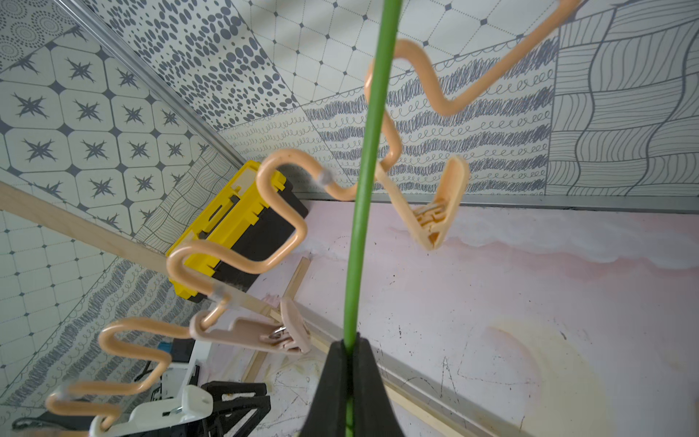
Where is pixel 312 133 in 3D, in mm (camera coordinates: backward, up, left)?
(-567, 172, 78)

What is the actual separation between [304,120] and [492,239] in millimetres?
436

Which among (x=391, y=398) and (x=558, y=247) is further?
(x=558, y=247)

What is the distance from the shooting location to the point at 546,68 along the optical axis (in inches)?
11.58

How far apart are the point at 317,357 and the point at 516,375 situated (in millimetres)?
324

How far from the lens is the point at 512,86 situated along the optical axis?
324 millimetres

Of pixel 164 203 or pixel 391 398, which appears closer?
pixel 391 398

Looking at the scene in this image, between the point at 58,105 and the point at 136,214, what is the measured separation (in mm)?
252

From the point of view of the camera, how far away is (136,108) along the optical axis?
0.615 metres

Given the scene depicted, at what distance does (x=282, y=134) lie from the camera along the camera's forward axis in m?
0.620

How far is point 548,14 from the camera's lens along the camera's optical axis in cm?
25.7

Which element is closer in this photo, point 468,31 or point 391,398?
point 468,31

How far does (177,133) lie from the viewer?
2.265 feet

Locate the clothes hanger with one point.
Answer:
[288, 155]

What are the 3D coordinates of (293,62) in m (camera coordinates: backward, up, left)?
(-0.434, 0.250, 0.094)

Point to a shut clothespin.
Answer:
(435, 204)

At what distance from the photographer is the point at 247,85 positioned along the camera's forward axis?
52.9 centimetres

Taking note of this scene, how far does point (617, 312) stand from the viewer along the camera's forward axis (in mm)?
307

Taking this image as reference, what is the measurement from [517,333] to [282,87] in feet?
1.839
